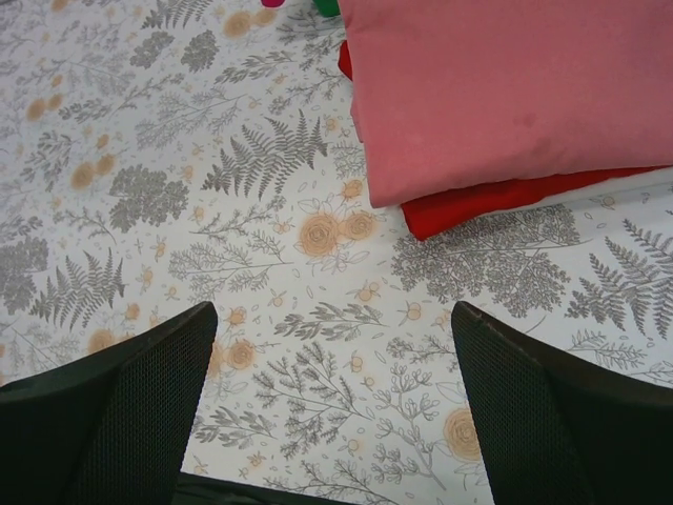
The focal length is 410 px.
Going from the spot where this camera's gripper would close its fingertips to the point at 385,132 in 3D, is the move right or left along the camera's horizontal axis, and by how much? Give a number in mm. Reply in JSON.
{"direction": "right", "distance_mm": 38}

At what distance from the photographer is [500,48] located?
0.30m

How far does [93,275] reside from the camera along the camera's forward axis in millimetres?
502

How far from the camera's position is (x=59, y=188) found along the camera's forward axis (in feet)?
1.84

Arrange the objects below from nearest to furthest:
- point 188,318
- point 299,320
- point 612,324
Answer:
point 188,318 < point 612,324 < point 299,320

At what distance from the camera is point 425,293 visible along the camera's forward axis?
361 mm

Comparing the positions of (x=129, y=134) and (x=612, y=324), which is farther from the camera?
(x=129, y=134)

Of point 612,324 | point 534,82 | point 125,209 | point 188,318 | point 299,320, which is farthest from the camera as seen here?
point 125,209

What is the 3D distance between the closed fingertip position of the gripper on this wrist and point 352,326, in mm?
231

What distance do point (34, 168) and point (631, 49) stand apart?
0.71 m

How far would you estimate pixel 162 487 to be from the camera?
10.3 cm

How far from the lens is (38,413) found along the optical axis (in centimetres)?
6.1

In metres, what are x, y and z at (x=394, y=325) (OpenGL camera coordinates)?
(0.051, -0.060, -0.363)

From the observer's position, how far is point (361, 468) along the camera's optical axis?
34.4cm

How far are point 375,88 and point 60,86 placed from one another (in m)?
0.55

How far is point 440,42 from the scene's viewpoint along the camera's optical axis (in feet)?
1.04

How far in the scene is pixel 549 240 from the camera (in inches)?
13.21

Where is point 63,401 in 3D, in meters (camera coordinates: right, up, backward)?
(-0.045, -0.024, -0.067)

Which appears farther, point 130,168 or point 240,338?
point 130,168

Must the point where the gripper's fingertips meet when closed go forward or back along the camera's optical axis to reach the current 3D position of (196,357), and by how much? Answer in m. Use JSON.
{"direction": "back", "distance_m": 0.022}

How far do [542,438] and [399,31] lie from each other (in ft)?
1.10

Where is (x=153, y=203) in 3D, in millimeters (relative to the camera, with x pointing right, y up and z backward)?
(-221, 65, -495)

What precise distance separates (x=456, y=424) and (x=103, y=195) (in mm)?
493

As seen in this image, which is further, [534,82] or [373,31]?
[373,31]

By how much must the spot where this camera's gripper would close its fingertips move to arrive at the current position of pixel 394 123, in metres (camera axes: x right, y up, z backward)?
(0.046, 0.121, -0.165)

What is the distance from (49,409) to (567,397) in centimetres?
8.7

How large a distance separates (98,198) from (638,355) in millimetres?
596
